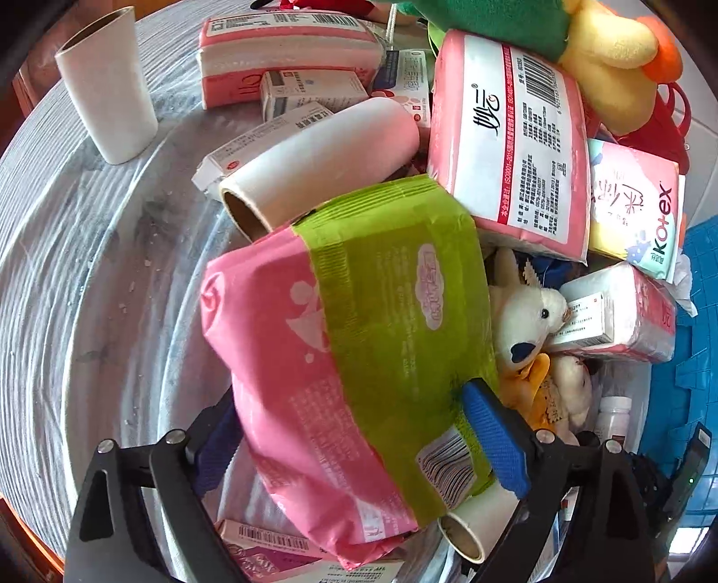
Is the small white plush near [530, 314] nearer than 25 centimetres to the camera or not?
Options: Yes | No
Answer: Yes
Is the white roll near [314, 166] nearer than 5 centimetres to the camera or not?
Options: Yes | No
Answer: No
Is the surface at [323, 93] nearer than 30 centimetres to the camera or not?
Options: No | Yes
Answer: Yes
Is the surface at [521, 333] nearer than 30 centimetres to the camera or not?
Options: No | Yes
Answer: Yes
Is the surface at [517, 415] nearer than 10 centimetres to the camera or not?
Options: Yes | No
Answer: Yes
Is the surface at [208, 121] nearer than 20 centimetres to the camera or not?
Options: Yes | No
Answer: Yes
